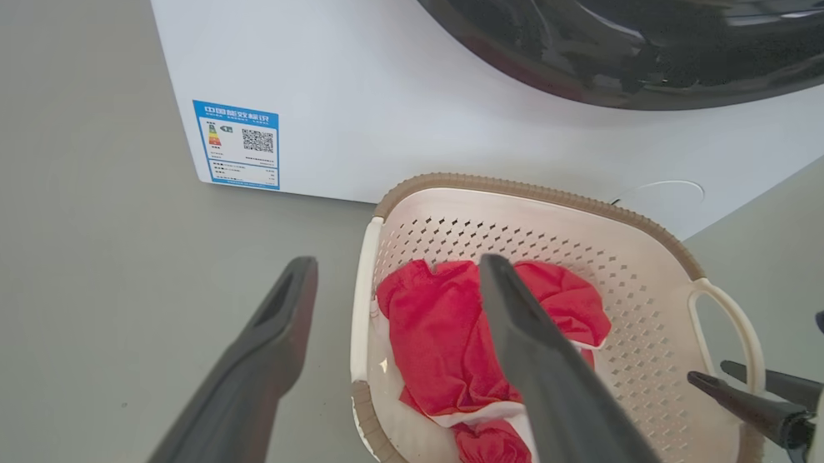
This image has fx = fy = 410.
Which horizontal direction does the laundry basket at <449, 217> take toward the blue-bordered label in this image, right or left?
Left
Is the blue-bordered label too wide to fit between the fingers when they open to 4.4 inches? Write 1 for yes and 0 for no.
0
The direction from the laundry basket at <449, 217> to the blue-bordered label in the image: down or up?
Up
